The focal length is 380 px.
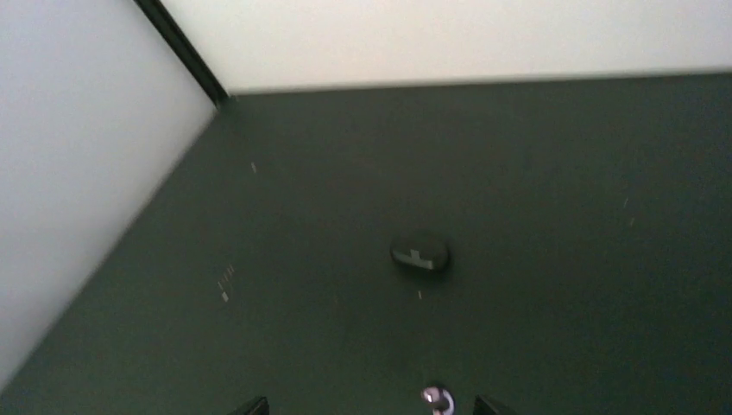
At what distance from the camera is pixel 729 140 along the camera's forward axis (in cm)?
38.2

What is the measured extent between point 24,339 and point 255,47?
60.0 cm

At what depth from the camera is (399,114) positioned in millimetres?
575

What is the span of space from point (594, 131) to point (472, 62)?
20.0 centimetres

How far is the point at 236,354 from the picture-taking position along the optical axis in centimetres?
41.9

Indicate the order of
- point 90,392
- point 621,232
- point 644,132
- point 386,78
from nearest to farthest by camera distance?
point 621,232 < point 644,132 < point 90,392 < point 386,78

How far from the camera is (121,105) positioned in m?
0.659

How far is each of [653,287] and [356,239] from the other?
297 millimetres

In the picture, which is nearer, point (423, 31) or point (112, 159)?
point (423, 31)

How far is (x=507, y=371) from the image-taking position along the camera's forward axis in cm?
32.3

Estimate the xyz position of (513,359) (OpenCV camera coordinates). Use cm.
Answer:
(13.3, 13.2, 32.7)

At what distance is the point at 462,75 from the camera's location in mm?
574

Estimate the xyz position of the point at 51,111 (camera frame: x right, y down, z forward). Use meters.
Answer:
(-0.480, -0.149, 0.570)

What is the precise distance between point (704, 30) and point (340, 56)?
1.561ft

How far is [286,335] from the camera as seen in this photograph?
41.2 centimetres

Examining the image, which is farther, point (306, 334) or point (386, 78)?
point (386, 78)

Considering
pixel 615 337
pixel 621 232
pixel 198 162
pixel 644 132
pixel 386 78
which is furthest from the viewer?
pixel 198 162

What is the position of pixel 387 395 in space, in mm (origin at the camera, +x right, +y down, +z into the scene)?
(23, 172, 343)

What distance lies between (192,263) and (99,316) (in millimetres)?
152

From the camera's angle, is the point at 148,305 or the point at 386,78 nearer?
the point at 148,305

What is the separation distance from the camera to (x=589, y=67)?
0.493m

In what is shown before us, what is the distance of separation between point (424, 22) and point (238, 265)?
425 mm

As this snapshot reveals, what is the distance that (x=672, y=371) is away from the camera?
0.942ft
